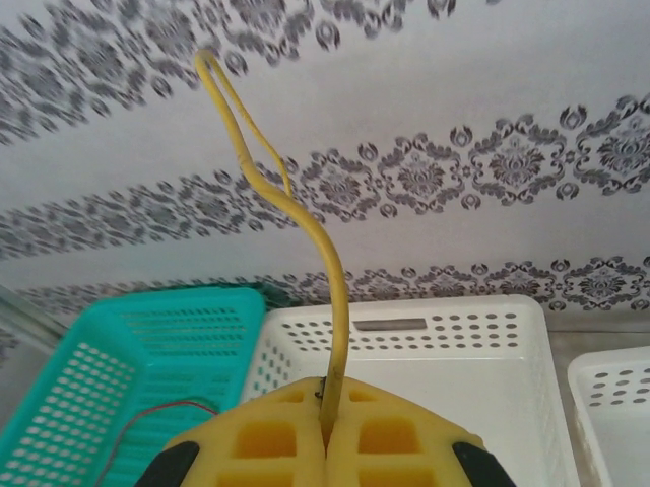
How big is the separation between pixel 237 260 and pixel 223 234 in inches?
1.49

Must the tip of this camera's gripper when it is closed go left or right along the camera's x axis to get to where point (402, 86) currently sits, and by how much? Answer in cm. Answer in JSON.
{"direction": "right", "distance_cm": 4.4}

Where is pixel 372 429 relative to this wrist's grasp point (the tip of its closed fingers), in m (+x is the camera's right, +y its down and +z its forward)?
(0.008, -0.003, -0.022)

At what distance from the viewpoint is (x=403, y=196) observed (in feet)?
0.95

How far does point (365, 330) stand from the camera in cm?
38.5

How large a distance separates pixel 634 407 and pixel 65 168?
50.1 centimetres

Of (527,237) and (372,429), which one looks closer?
(372,429)

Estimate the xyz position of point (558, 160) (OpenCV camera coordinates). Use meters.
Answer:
(0.142, -0.053, 0.242)

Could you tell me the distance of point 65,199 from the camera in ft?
1.25

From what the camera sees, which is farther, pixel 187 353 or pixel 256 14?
pixel 187 353

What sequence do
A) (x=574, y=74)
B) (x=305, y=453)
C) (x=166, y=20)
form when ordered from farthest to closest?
(x=166, y=20) → (x=574, y=74) → (x=305, y=453)

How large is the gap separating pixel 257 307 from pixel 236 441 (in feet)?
1.05

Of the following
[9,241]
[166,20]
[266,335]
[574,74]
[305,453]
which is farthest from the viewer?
[9,241]

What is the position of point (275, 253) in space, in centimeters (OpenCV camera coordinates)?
(-4.7, 0.5, 37.6)

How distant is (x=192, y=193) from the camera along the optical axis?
1.103 feet

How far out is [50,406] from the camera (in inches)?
16.70

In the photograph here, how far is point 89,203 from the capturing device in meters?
0.38

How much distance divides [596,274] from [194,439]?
0.34m

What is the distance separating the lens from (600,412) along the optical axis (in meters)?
0.31

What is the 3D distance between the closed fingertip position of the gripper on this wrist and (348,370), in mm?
337

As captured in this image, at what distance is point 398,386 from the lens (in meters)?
0.39

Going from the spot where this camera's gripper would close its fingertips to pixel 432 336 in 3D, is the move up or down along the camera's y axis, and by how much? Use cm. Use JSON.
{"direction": "down", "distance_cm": 4.6}

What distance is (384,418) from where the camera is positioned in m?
0.07

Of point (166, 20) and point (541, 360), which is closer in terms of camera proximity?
point (166, 20)

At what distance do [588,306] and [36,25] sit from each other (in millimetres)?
457

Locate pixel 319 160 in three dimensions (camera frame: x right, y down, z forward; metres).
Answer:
(-0.004, -0.061, 0.281)

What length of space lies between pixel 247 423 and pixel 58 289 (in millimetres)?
597
